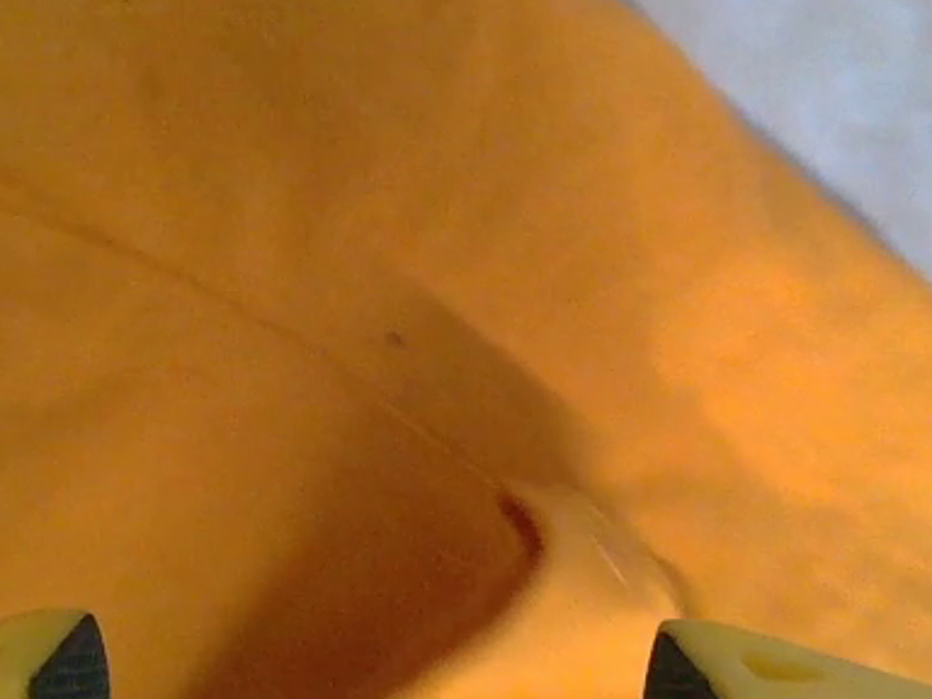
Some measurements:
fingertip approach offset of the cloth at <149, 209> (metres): 0.065
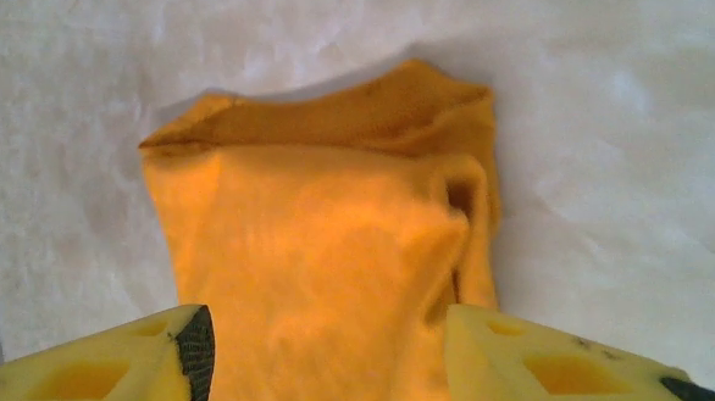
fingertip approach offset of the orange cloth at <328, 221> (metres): 0.094
